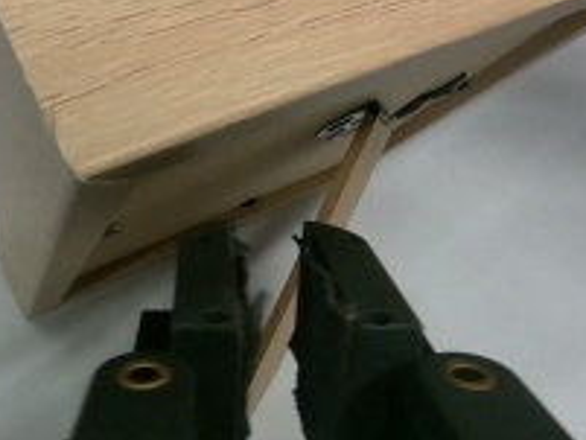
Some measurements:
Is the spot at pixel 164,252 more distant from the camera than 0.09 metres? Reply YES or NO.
YES.
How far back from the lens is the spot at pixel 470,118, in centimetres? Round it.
25
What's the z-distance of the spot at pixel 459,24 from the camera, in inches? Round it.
4
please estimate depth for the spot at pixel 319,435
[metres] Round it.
0.09
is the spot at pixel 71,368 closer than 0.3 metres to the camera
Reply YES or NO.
YES.
